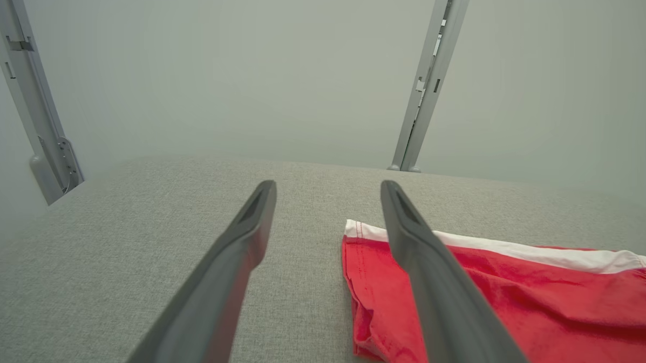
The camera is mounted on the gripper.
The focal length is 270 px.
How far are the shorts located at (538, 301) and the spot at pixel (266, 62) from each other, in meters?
Somewhere around 0.660 m.
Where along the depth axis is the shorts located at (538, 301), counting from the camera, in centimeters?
I'd say 22.4 cm.
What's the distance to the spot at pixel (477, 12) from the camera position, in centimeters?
About 59.5 cm.
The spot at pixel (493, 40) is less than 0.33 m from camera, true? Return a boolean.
false
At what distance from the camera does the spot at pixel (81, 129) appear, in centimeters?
Somewhere near 71.2 cm.
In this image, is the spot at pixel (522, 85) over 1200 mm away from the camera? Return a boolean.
false
